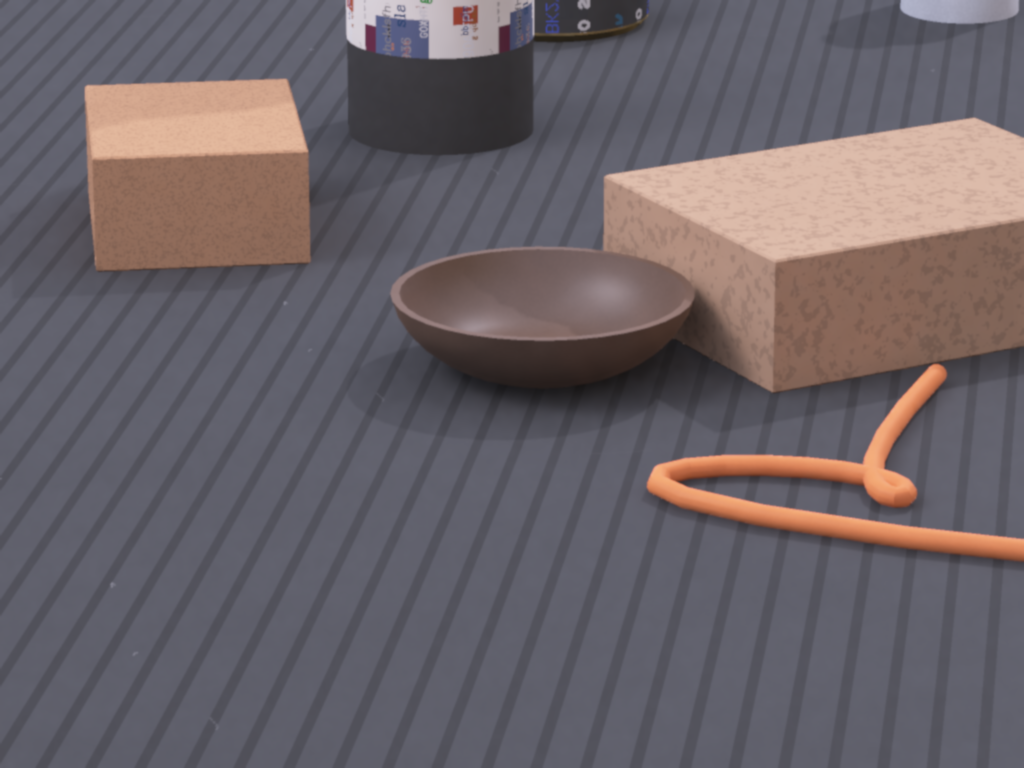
Query: what is distance of the bowl @ (x=544, y=309) to the camera
(A) 0.89 m
(B) 1.46 m
(C) 3.91 m
(D) 2.39 m
Result: (B) 1.46 m
Query: How much distance separates the camera from the surface at (x=265, y=60)?
(A) 1.81 m
(B) 0.82 m
Result: (A) 1.81 m
Query: Please verify whether the lens is less than 0.8 m from the box @ (x=839, y=250).
(A) Yes
(B) No
Result: (B) No
Query: The surface at (x=239, y=274) from the bowl @ (x=544, y=309), distance?
(A) 0.13 m
(B) 0.03 m
(C) 0.02 m
(D) 0.07 m
Result: (A) 0.13 m
Query: what is the distance from camera to the surface at (x=239, y=274) minus the distance to the surface at (x=818, y=500)
(A) 0.09 m
(B) 0.06 m
(C) 0.22 m
(D) 0.14 m
Result: (C) 0.22 m
Query: Does the surface at (x=741, y=292) fall at a range of less than 0.59 m from the camera?
(A) No
(B) Yes
Result: (A) No
